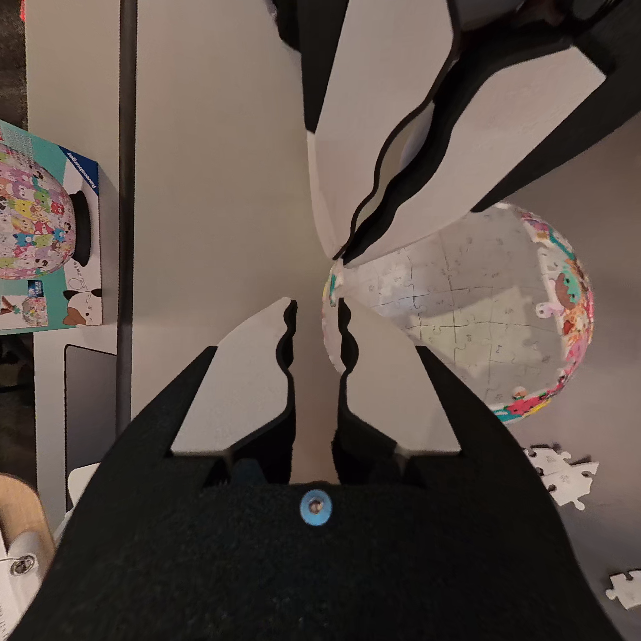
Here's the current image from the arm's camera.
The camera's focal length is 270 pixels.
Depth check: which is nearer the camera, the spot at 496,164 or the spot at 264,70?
The spot at 496,164
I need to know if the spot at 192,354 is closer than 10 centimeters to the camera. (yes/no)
No
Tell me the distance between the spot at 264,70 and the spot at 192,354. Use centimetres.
Around 28.6 centimeters
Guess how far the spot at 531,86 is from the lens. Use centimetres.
Around 6.7 centimeters
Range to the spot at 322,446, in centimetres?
Around 26.2 centimeters
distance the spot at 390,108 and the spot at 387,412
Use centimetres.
Around 8.3 centimeters
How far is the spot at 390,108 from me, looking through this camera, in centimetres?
Around 7.4 centimeters
